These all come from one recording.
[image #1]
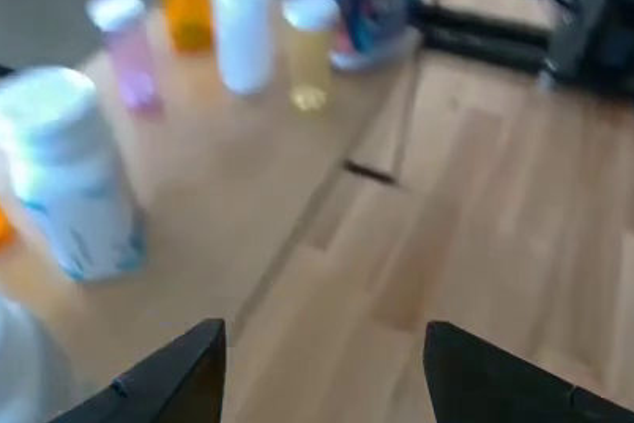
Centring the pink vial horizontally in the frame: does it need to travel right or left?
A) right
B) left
A) right
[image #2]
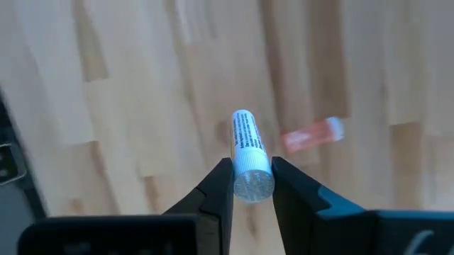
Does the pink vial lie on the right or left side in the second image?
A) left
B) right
B) right
